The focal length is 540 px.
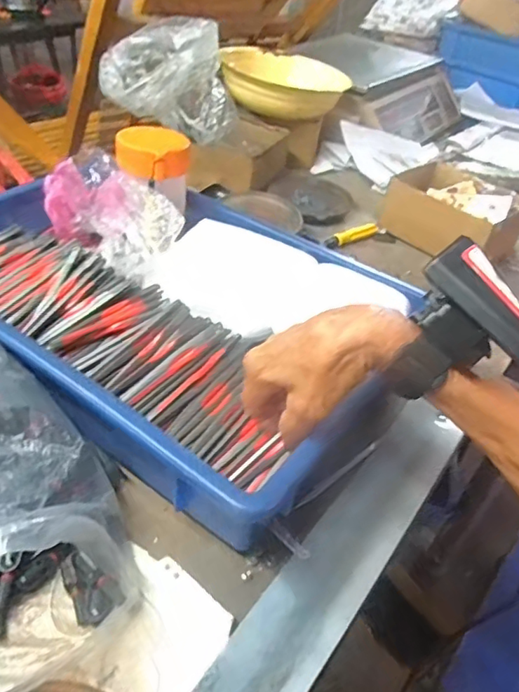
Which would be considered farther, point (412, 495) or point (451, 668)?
point (451, 668)

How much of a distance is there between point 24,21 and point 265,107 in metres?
1.499

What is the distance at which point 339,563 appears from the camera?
0.362 meters

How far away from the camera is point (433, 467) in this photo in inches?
16.42

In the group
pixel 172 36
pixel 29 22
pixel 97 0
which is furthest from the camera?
pixel 29 22

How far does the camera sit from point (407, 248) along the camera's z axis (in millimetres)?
698

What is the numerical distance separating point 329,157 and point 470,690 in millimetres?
825

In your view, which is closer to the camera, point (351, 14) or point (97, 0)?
point (97, 0)

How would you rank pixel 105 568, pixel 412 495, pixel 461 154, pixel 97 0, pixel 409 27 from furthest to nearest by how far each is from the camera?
pixel 409 27
pixel 461 154
pixel 97 0
pixel 412 495
pixel 105 568

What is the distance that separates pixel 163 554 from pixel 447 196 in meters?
0.579

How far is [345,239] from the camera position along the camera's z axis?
0.664 meters

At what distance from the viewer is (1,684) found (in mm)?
293

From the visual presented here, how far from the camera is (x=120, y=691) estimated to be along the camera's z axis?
0.972 ft

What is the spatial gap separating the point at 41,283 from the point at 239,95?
46.1cm

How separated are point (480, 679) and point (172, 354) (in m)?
0.737

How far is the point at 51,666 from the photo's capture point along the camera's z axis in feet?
0.988

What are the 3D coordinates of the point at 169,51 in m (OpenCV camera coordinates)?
(-0.116, -0.377, 0.693)

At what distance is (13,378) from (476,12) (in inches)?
48.71

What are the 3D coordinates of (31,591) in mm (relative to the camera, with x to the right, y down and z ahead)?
(-140, 151, 331)

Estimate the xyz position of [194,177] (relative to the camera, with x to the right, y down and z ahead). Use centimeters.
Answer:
(-8.9, -23.0, 74.0)

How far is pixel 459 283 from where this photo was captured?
0.889 ft

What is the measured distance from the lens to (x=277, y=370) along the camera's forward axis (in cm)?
32.1

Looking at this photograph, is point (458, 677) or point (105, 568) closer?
point (105, 568)
